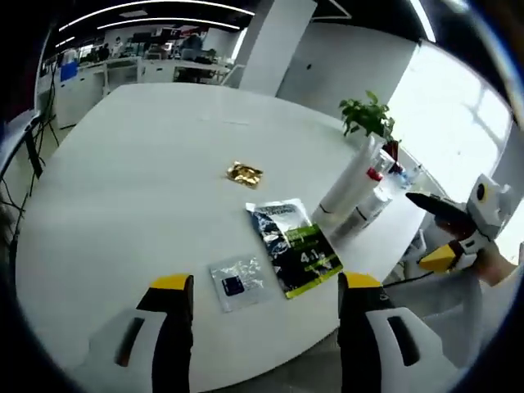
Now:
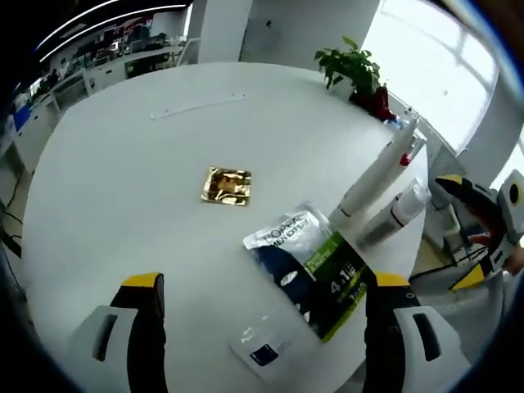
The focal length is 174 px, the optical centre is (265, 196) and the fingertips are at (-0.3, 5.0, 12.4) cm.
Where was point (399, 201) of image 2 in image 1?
[363, 200]
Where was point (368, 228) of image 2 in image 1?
[339, 224]
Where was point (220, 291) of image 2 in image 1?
[220, 230]
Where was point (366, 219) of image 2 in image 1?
[339, 217]
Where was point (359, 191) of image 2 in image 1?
[334, 190]
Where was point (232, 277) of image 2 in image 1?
[231, 224]
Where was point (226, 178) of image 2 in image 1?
[244, 169]
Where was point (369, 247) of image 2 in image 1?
[340, 240]
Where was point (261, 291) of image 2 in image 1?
[248, 241]
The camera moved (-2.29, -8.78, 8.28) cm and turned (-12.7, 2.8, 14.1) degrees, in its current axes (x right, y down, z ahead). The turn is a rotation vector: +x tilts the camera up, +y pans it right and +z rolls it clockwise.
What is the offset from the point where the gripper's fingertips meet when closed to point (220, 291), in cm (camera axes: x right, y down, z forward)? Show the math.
In image 1: (220, 230)
Lens distortion: too large to triangulate
Depth by eye: about 15.5 cm
Right of the camera: about -4.6 cm
Down from the camera: about 9.8 cm
Offset = (right, down, depth) - fingertips = (-4.6, 9.8, 15.5) - (-0.3, 5.0, 12.4) = (-4.3, 4.8, 3.1) cm
Would closing now pinch that exact spot? no
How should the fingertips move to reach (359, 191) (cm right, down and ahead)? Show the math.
In image 1: (334, 190)
Lens distortion: small
Without the rotation = (334, 190) rotated by (12.7, -2.8, -14.1) degrees = (319, 135)
Parallax in y = 135 - 191 = -56 px
Pixels from centre = 135 - 196 = -61 px
Depth = (focal length * move down - pixels from centre * move ahead) / parallax = (174 * (-8.78) - (-61) * 8.28) / (-56) = (-1527.72 - (-505.08)) / (-56) = -1022.64 / (-56) = 18.3 cm
Right of the camera: about 11.0 cm
Down from the camera: about -0.6 cm
Offset = (right, down, depth) - fingertips = (11.0, -0.6, 18.3) - (-0.3, 5.0, 12.4) = (11.3, -5.6, 5.9) cm
Would closing now pinch that exact spot? no
